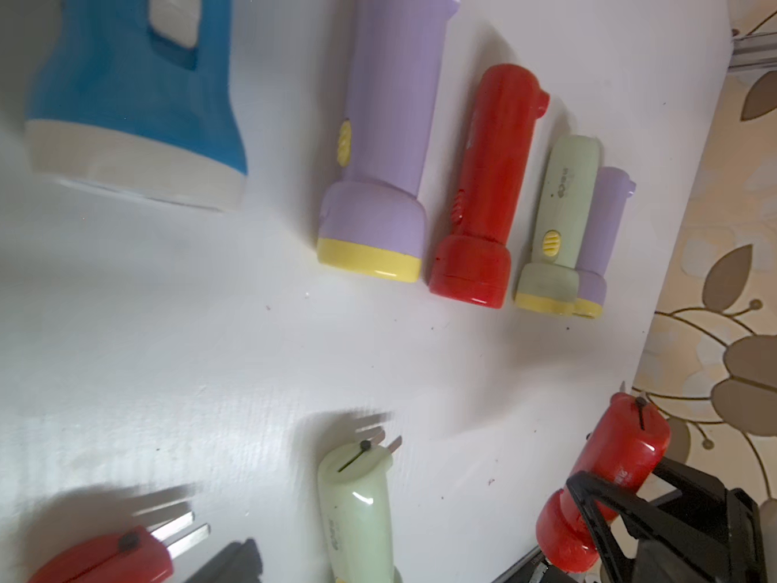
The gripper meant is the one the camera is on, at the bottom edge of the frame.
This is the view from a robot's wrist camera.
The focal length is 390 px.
What do the fingertips have to move, sideways, up/down and forward/back, to reach the purple flashlight seen at (372,212)?
A. 29 millimeters to the right, 63 millimeters up, 96 millimeters forward
B. 29 millimeters to the right, 63 millimeters down, 96 millimeters forward
C. 29 millimeters to the left, 63 millimeters up, 96 millimeters forward
D. 29 millimeters to the left, 63 millimeters down, 96 millimeters forward
C. 29 millimeters to the left, 63 millimeters up, 96 millimeters forward

To get the tool pointing straight at the red flashlight seen at (472,267), which way do I go and by how much?
A. 14 millimeters to the right, 28 millimeters up
B. 14 millimeters to the right, 28 millimeters down
A. 14 millimeters to the right, 28 millimeters up

How much farther forward along the tool axis is the red flashlight seen at (472,267) than the fingertips?
A. 145 millimeters
B. 103 millimeters
C. 73 millimeters
A. 145 millimeters

